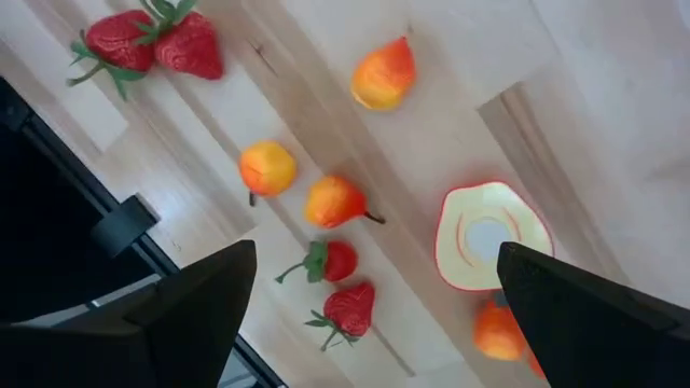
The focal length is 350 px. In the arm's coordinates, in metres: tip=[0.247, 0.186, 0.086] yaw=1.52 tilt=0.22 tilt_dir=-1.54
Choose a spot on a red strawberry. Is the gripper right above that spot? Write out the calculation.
Red strawberry: at (329, 263)
Where the gripper would land: (403, 166)
Offset right in the picture: about -0.040 m
Offset up in the picture: about -0.059 m
Picture right, in the arm's axes = (cos(yaw), sin(yaw)) = (cos(1.52), sin(1.52)) = (0.051, 0.999)
Picture up, in the arm's axes = (-sin(yaw), cos(yaw)) = (-0.999, 0.051)
Move = offset right * picture right + offset up * picture up = -0.040 * (0.051, 0.999) + (-0.059) * (-0.999, 0.051) = (0.057, -0.043) m
Target = tip + move = (0.247, 0.186) + (0.057, -0.043) = (0.304, 0.143) m
Length of the move = sqrt(0.057^2 + (-0.043)^2) = 0.071 m
Lined up (within 0.02 m)? 0.071 >= 0.02, so no
